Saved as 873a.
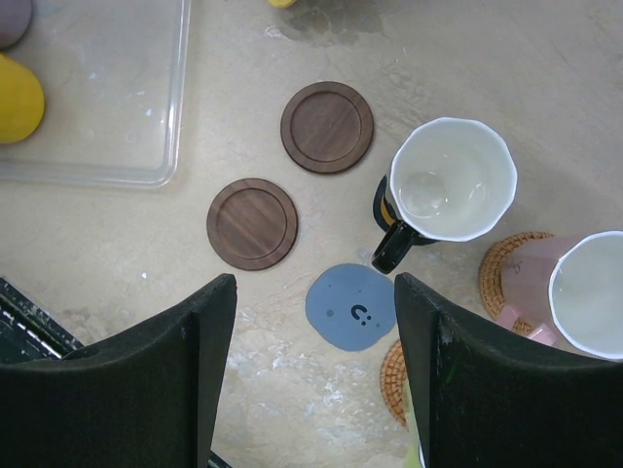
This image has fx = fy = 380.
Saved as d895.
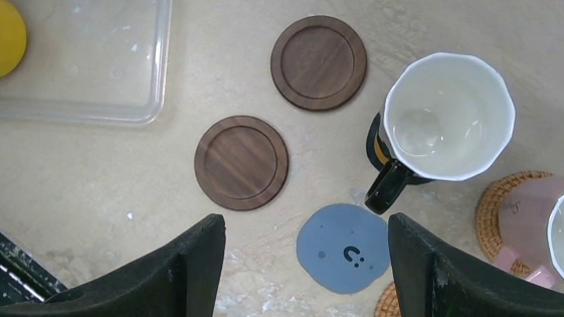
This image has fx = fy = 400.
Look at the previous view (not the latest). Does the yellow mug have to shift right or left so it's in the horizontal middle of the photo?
Right

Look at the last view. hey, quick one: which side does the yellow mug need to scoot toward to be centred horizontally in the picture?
Right

